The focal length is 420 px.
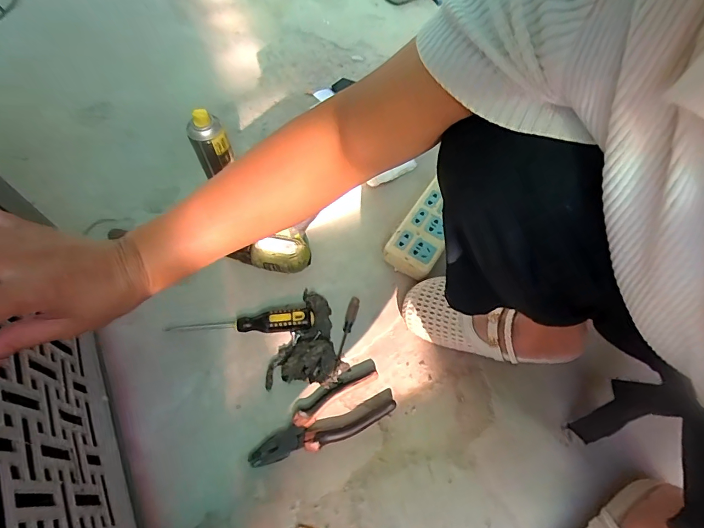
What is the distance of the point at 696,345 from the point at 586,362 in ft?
1.40

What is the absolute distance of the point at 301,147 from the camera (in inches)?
13.60

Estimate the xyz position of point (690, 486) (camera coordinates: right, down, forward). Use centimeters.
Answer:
(31.0, 20.3, 38.1)

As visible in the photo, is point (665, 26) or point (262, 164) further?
point (262, 164)

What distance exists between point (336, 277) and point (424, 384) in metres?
0.20

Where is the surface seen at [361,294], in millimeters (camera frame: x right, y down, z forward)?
(14, 47, 648)

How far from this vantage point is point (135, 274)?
1.093ft

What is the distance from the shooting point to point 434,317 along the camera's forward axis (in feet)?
1.91

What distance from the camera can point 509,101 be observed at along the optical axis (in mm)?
216

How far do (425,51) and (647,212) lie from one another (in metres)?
0.15

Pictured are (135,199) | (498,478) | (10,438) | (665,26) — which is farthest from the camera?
(135,199)

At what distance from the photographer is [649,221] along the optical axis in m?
0.18

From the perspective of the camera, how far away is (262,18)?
0.93 m

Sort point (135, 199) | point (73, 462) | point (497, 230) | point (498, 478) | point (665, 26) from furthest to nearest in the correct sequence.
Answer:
point (135, 199) > point (498, 478) > point (73, 462) > point (497, 230) > point (665, 26)

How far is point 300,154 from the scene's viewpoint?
346 mm

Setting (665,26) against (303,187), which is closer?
(665,26)

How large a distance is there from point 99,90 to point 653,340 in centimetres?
124.7

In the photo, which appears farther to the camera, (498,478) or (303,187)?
(498,478)

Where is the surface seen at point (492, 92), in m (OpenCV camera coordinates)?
(0.074, -0.090, 0.218)

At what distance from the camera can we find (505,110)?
21.9 centimetres

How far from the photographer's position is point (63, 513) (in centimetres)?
30.9

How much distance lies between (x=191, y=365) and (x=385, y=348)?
269 millimetres

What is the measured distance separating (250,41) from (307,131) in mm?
683
